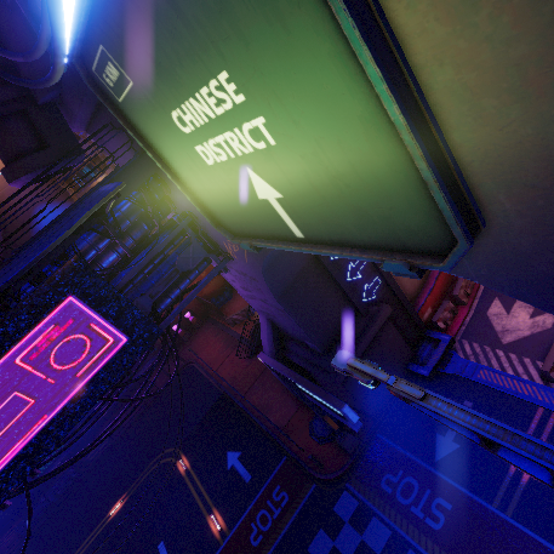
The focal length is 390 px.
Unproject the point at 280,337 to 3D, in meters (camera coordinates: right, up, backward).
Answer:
(0.21, -3.10, -20.60)

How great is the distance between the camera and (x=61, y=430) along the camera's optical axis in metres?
13.0

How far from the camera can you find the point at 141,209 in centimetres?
1328

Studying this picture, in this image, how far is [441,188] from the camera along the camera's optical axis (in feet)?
12.9

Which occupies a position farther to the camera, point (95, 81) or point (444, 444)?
point (444, 444)

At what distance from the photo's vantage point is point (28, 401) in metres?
12.0

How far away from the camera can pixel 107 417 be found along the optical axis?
36.1m

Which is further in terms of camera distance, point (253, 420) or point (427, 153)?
point (253, 420)

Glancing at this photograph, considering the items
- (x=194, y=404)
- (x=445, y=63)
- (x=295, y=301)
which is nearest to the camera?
(x=445, y=63)

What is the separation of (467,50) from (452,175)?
1206 millimetres

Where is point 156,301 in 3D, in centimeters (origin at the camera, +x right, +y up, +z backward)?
(-442, -84, -1459)

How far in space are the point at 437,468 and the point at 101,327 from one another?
552 inches

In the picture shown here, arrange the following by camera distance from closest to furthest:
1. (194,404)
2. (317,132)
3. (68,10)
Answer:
1. (317,132)
2. (68,10)
3. (194,404)

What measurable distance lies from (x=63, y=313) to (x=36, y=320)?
68cm

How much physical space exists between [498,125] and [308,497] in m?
19.2

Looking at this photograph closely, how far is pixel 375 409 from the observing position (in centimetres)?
1908

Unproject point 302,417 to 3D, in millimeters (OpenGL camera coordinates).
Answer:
(1445, -7751, -22219)

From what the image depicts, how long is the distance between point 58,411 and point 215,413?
15973 millimetres

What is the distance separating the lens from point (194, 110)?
21.5 feet

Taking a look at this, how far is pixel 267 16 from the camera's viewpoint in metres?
3.86

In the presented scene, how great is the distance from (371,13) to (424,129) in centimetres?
118

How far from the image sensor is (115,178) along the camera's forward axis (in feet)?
38.5

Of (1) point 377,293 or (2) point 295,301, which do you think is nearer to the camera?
(2) point 295,301
